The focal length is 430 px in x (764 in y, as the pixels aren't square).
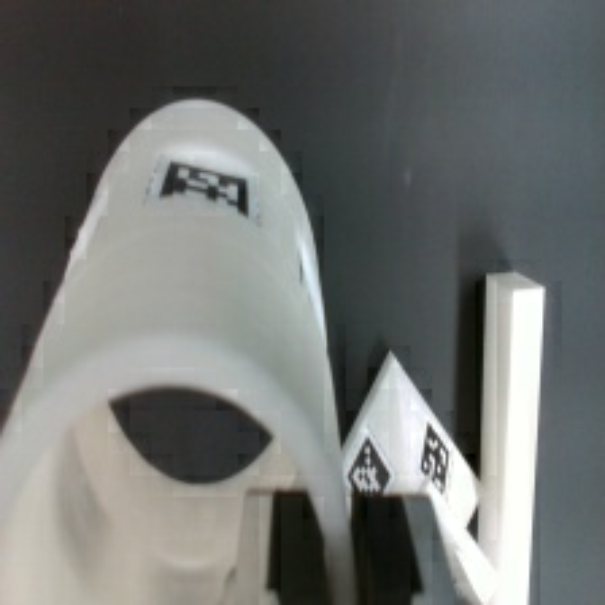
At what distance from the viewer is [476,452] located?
29.6cm

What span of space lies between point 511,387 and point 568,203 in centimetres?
8.5

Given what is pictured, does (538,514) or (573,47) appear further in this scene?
(538,514)

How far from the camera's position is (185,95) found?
0.24 m

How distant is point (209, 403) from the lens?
0.877ft

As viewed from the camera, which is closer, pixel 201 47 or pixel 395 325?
pixel 201 47

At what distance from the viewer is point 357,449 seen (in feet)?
0.89

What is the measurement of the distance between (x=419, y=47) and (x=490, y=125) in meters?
0.05

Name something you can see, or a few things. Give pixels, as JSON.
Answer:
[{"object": "shade", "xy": [190, 298]}]

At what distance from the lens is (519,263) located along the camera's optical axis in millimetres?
284

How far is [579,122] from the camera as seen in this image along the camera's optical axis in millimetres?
277

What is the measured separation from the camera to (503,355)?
263 mm

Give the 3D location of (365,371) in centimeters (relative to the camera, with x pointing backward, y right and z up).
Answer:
(-27.9, 3.9, -2.7)

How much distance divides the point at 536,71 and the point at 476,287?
0.08m

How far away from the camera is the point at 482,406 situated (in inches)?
11.36

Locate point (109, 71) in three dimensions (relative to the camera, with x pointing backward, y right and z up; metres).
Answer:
(-0.238, -0.110, 0.071)

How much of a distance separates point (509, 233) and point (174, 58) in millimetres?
217
